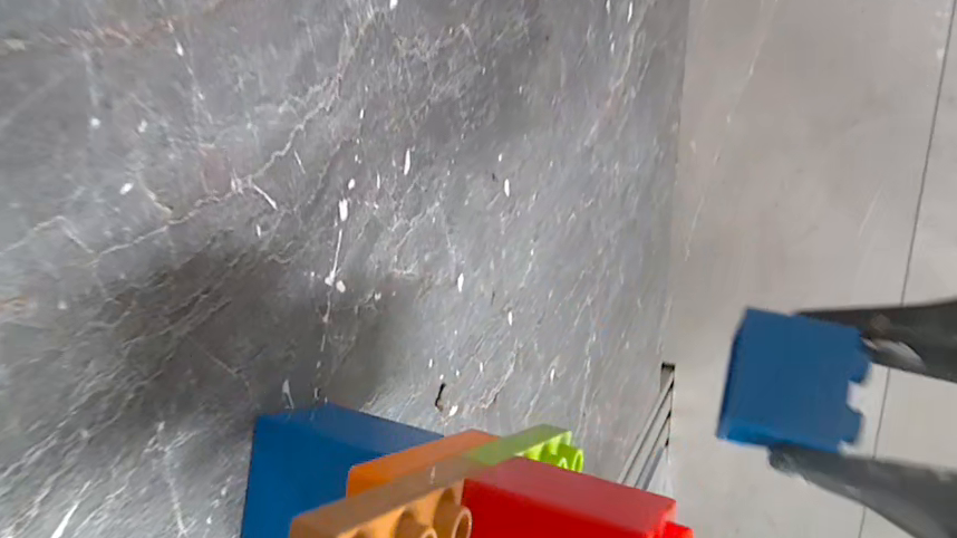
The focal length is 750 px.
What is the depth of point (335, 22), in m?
0.192
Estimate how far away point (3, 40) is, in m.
0.118
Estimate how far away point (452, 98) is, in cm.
25.4
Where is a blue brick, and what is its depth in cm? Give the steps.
Position in the image: (795, 372)
Endpoints: (786, 444), (805, 317)
Size in pixels = √((805 − 786)² + (444 − 317)²) = 128 px
Physical size ≈ 3.2 cm
Depth = focal length × physical size ÷ size in pixels = 750 × 3.2 ÷ 128 = 18.8 cm
